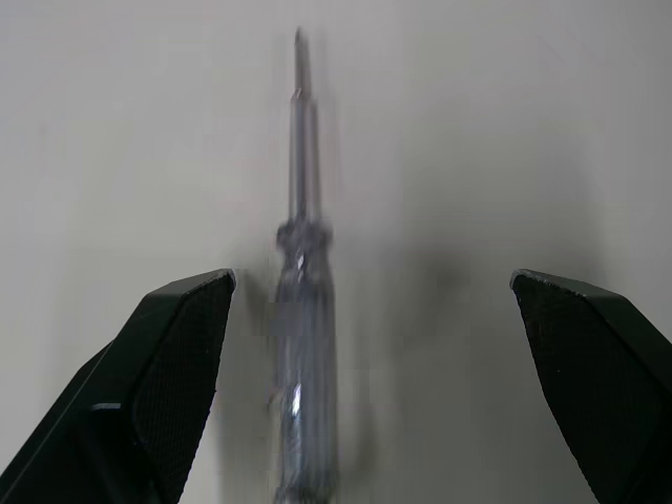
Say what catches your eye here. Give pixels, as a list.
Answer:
- clear-handled screwdriver (306, 316)

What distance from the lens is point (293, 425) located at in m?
0.093

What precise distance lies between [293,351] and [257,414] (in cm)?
1.8

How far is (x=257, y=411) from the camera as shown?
0.328 ft

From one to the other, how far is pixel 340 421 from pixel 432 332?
0.032 meters

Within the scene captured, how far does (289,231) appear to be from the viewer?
0.110 m

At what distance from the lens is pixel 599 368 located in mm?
68

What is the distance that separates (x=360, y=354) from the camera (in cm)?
10.6

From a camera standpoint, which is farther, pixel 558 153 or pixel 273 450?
pixel 558 153

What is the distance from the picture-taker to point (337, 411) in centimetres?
10.1

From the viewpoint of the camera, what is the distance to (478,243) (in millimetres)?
116

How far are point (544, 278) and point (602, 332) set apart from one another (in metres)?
0.022

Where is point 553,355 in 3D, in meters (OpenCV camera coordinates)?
(0.044, 0.021, 0.082)

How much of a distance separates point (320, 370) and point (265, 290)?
0.084 feet

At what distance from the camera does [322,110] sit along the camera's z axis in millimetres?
124

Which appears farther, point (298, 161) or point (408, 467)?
point (298, 161)

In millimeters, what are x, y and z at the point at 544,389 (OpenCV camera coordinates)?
(43, 29, 85)
